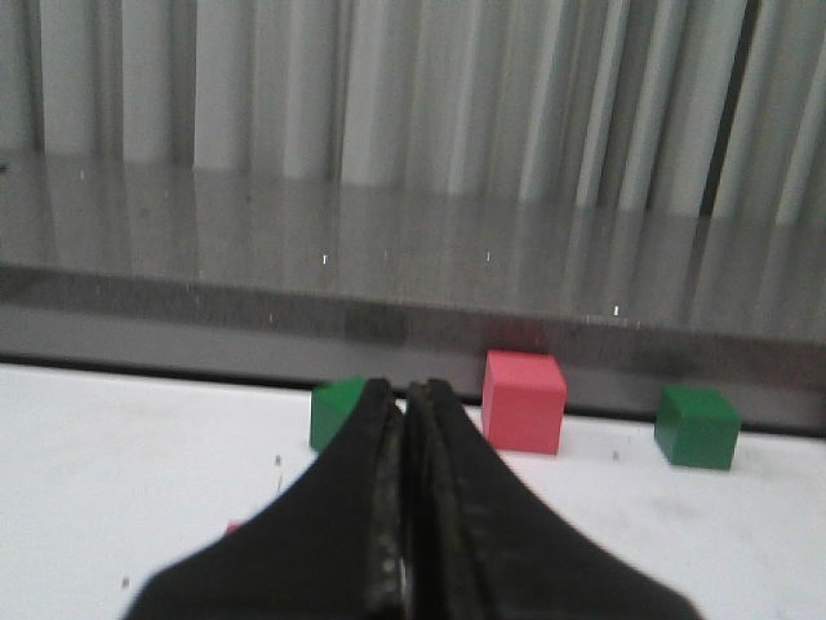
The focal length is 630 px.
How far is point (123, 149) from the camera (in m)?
1.203
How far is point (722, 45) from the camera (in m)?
1.086
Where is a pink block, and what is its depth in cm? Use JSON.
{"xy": [525, 388], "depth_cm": 51.0}
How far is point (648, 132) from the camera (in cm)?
113.9
